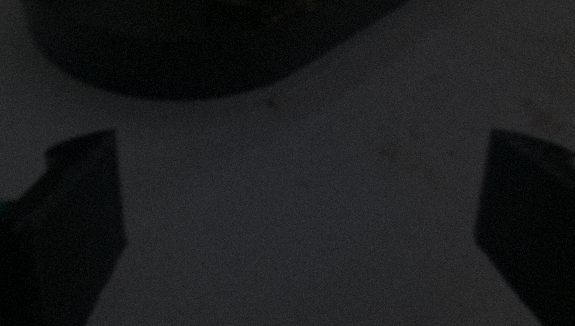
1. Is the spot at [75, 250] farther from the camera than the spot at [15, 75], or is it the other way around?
Looks like the spot at [15, 75].
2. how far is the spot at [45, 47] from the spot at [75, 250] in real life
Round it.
Best guess: 16 centimeters.
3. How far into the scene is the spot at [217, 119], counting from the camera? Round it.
Looks like 20 centimeters.
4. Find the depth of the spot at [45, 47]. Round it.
21 centimeters or so.
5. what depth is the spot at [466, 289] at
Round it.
Maybe 16 centimeters.
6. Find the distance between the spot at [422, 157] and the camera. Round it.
20 centimeters, roughly.
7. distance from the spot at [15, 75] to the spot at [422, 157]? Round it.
Looks like 17 centimeters.
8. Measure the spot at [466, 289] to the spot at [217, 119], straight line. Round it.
approx 11 centimeters
